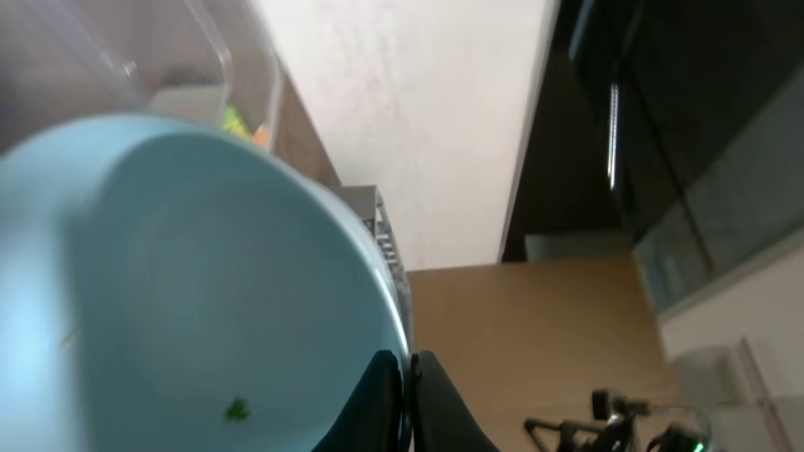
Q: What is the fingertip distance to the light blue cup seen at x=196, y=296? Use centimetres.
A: About 8.6 centimetres.
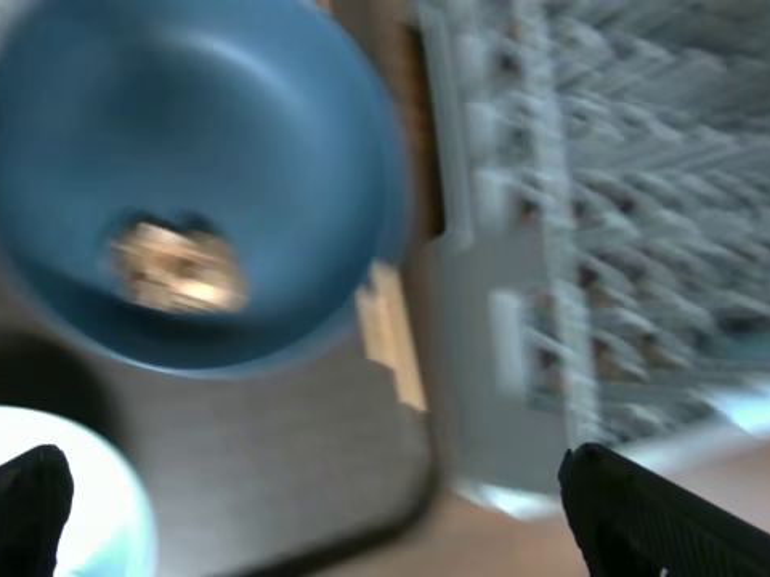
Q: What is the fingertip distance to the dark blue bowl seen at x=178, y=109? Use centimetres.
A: About 24.0 centimetres.
